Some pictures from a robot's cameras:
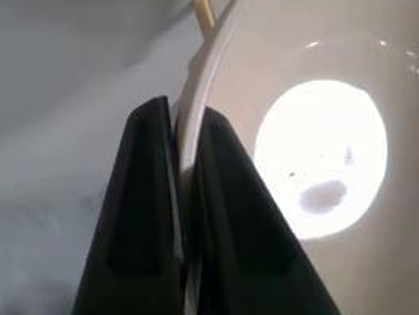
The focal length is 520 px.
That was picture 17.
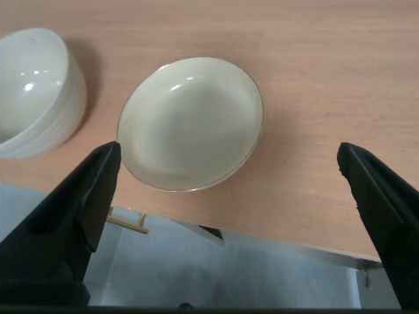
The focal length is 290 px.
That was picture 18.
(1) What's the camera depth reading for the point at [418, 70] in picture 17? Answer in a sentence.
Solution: The photo places the point at [418, 70] in picture 17 at a depth of 17.6 cm.
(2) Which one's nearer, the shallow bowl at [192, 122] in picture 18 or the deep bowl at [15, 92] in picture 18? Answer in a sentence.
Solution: In the depth comparison of the shallow bowl at [192, 122] in picture 18 and the deep bowl at [15, 92] in picture 18, the closer one is the shallow bowl.
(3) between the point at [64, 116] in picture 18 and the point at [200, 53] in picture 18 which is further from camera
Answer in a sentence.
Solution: Looking at the point at [64, 116] in picture 18 and the point at [200, 53] in picture 18, the one further back is the point at [200, 53] in picture 18.
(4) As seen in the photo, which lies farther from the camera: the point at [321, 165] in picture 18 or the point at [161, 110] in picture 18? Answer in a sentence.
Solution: Between the point at [161, 110] in picture 18 and the point at [321, 165] in picture 18, the one that lies farther from the camera is the point at [161, 110] in picture 18.
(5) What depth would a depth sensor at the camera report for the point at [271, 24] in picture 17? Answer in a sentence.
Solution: From where the picture was taken, the point at [271, 24] in picture 17 is about 14.2 cm away.
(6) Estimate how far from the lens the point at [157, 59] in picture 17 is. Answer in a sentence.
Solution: In camera coordinates, the point at [157, 59] in picture 17 has a depth of 31.6 cm.
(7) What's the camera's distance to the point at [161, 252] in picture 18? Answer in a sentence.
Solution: From the lens, the point at [161, 252] in picture 18 is about 102.2 cm away.
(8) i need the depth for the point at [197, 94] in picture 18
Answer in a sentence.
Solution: Looking through the camera, the point at [197, 94] in picture 18 is about 28.8 cm away.
